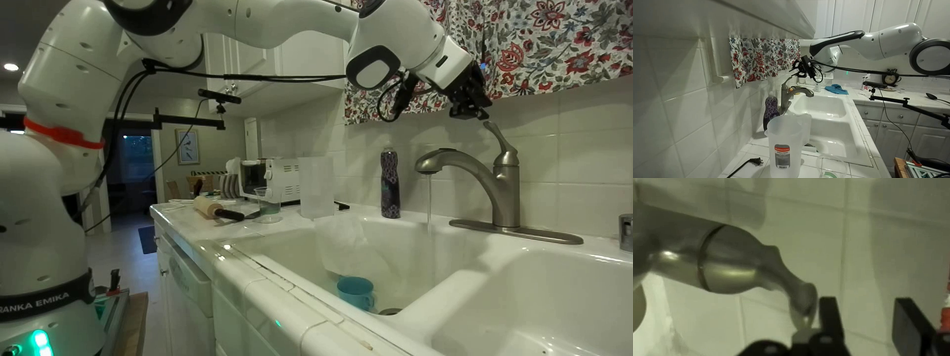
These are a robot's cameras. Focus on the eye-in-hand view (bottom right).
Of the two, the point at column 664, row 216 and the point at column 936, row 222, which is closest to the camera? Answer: the point at column 936, row 222
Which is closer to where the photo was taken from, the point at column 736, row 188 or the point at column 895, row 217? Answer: the point at column 895, row 217
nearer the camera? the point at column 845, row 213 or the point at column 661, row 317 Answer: the point at column 845, row 213
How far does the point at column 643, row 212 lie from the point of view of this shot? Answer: ~29.9 centimetres
